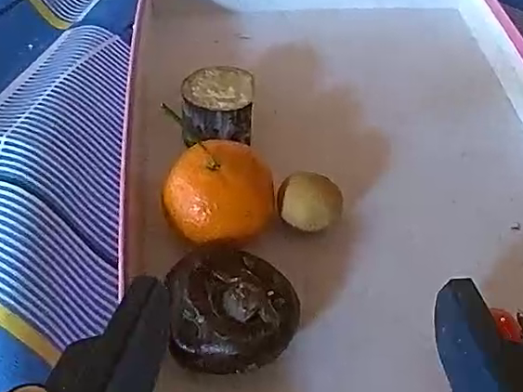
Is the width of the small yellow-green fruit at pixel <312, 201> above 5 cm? No.
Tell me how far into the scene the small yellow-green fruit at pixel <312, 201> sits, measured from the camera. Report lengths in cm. 20.6 cm.
